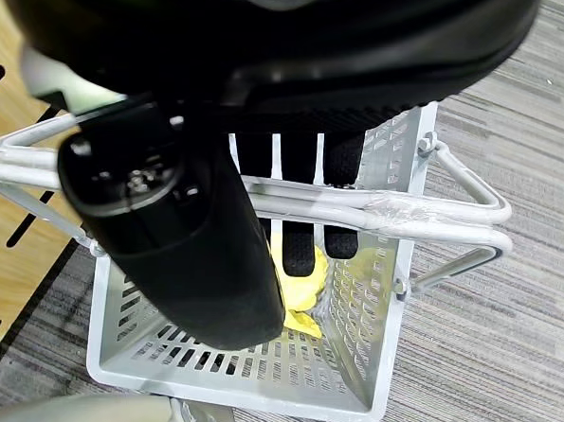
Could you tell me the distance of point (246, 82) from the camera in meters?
0.050

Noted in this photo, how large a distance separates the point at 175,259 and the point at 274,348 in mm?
299

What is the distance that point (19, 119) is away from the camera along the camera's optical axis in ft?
1.328

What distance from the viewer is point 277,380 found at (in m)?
0.288

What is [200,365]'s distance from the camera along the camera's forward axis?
0.282 meters

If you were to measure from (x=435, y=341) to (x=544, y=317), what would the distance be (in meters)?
0.266

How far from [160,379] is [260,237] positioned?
258mm

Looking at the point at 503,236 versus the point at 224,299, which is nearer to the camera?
the point at 224,299

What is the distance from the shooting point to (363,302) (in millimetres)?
315

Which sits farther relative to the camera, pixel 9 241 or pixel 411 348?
pixel 411 348

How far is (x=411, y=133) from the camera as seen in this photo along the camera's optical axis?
0.865 feet

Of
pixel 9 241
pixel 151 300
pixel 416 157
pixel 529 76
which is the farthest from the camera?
pixel 529 76

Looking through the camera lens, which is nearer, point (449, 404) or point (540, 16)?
point (449, 404)

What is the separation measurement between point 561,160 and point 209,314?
1097 mm

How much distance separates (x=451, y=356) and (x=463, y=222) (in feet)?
2.068

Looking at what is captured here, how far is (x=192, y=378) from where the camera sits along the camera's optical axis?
0.269 m

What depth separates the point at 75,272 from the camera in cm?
60.3

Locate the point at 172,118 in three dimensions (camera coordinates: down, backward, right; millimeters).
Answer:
(-17, -55, -21)

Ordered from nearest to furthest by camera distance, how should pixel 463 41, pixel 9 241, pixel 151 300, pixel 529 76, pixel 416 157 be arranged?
pixel 463 41
pixel 151 300
pixel 416 157
pixel 9 241
pixel 529 76

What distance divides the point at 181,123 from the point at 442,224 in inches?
3.57

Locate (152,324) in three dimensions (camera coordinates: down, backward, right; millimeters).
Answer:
(120, -299, -138)

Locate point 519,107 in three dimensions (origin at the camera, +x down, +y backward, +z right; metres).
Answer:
(-0.313, -0.883, 0.718)

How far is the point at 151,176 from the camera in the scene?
0.182 ft
